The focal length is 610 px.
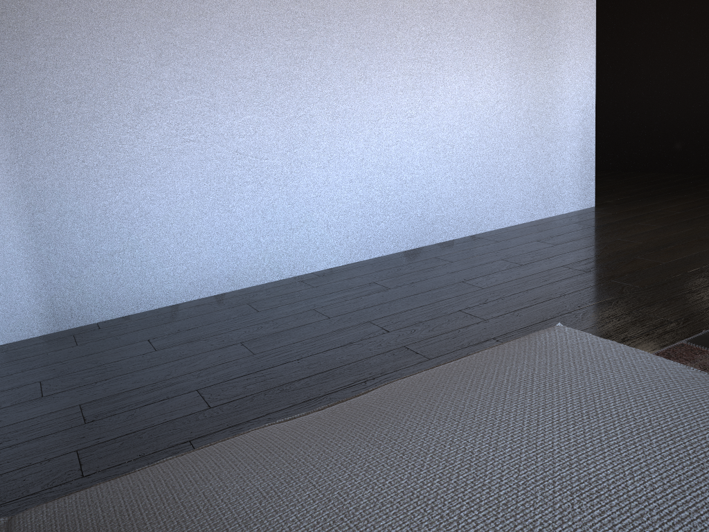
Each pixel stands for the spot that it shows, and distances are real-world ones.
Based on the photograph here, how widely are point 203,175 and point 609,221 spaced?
2.39m

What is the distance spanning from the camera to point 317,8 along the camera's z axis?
295 cm

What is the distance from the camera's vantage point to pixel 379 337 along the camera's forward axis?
221cm

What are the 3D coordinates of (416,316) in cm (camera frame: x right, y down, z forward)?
(24, 18, 239)

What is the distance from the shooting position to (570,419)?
782 mm

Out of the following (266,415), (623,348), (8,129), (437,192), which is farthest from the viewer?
(437,192)

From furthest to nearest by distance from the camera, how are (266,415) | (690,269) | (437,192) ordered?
(437,192) → (690,269) → (266,415)

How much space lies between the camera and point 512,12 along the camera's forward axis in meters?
3.53

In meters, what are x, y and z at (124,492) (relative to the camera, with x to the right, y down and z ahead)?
(-0.30, 0.29, 0.79)

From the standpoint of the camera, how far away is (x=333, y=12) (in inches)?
118

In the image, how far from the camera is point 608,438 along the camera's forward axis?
2.39 ft

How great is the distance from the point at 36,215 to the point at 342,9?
1705 mm

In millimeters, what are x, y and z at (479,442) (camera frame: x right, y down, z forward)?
(152, 210, 745)

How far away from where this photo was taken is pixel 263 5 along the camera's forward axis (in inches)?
111

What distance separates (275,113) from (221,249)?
2.30 ft

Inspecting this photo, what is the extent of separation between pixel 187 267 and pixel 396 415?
218cm

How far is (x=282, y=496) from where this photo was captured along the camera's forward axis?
699mm

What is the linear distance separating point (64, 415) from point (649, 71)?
17.2 feet

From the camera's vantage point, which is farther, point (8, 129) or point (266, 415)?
point (8, 129)

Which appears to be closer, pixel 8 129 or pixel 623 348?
pixel 623 348

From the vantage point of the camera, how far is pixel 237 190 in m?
2.92

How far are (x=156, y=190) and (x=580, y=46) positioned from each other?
275cm

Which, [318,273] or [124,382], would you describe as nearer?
[124,382]
